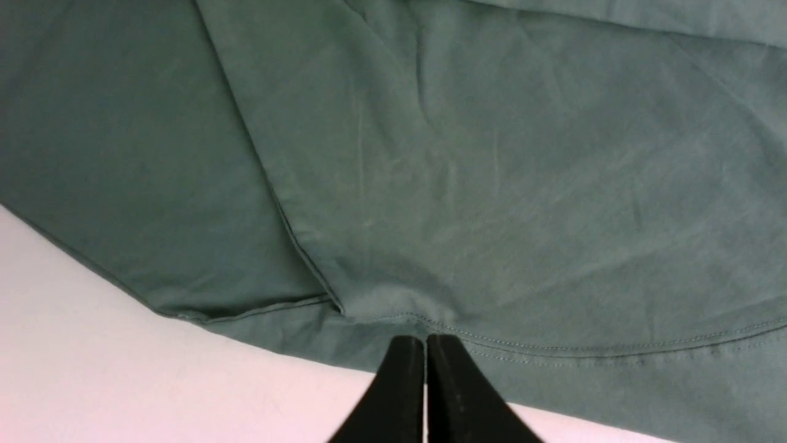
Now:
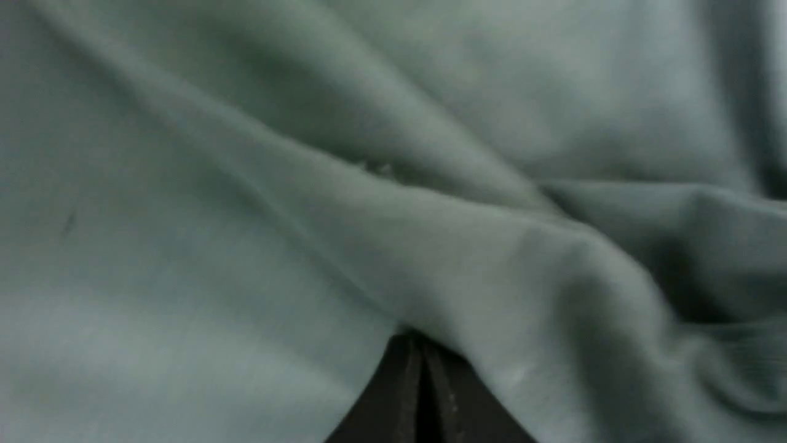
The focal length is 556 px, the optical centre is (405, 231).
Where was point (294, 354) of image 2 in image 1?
out of view
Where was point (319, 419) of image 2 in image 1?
out of view
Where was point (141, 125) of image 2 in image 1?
out of view
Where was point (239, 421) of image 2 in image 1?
out of view
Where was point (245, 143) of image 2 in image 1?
out of view
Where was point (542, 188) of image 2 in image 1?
out of view
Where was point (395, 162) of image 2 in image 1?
out of view
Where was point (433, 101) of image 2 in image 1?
out of view
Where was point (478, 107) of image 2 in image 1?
out of view
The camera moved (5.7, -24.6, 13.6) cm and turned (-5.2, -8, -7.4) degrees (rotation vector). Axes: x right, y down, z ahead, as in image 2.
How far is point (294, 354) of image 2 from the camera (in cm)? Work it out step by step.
Match in image 1: out of view, so can't triangulate
Depth by eye ≈ 12.8 cm
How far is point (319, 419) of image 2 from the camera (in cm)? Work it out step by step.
Match in image 1: out of view, so can't triangulate
Depth by eye ≈ 12.8 cm
